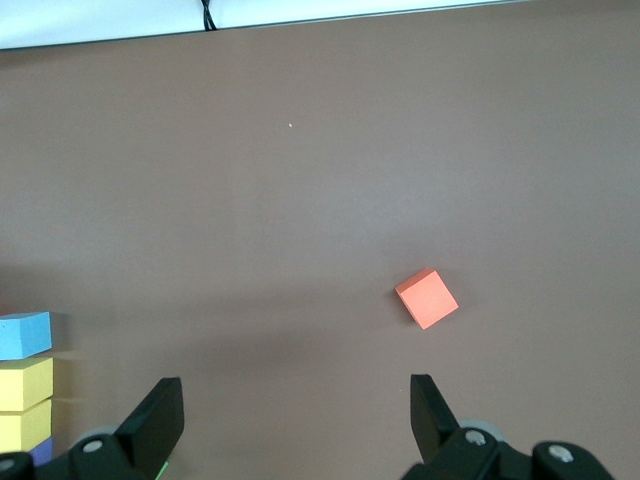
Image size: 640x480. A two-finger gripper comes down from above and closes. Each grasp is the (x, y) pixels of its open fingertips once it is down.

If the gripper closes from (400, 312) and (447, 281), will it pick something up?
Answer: Yes

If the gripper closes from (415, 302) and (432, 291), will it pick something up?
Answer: No

